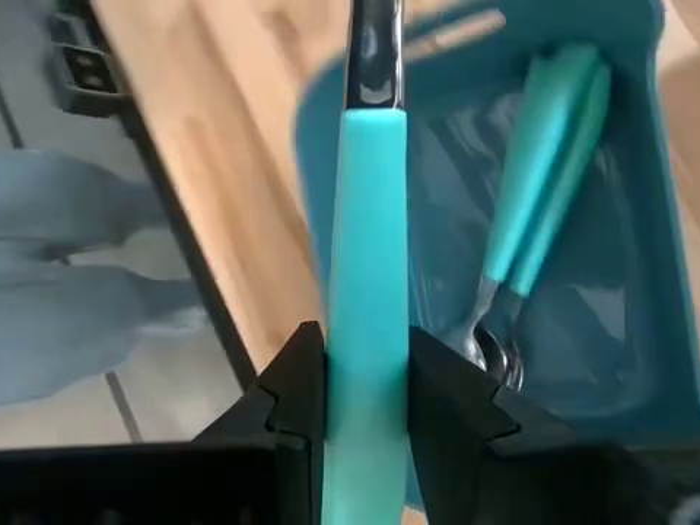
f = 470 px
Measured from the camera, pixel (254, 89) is 32.8 centimetres away.
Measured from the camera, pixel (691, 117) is 21.5 centimetres away.
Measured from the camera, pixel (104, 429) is 169.6 centimetres away.
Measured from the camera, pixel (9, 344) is 59.4 centimetres away.
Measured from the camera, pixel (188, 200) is 37.1 centimetres away.
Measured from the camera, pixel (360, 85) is 9.3 centimetres away.
